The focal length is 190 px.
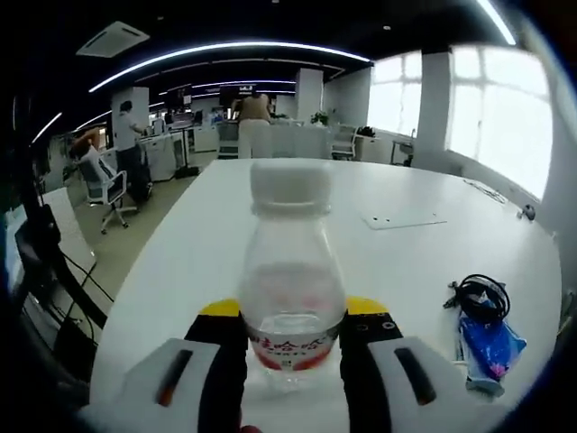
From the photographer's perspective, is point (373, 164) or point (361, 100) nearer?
point (373, 164)

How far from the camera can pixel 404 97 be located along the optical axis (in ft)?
8.698

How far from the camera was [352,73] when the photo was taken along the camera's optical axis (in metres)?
4.080

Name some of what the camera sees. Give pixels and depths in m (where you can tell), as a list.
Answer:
- blue tissue packs (489,347)
- white table (398,194): 0.559 m

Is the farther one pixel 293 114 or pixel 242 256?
pixel 293 114

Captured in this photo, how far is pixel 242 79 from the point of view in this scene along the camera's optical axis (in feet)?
15.737

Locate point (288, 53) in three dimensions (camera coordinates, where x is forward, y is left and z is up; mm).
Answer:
(3656, 150, 4217)

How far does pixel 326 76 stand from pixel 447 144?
479.3cm

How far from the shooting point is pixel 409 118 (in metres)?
2.681

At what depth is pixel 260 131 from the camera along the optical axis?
91.6 centimetres

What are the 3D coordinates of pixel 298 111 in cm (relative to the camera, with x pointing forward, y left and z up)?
(513.4, -12.6, 311.1)

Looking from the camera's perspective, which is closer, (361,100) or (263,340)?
(263,340)

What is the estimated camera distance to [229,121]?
2274mm

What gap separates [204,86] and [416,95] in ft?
19.082

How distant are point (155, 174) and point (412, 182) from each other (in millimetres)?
3620

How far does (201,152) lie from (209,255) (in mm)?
5377

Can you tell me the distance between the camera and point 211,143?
4667 mm

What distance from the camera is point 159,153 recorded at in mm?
2582
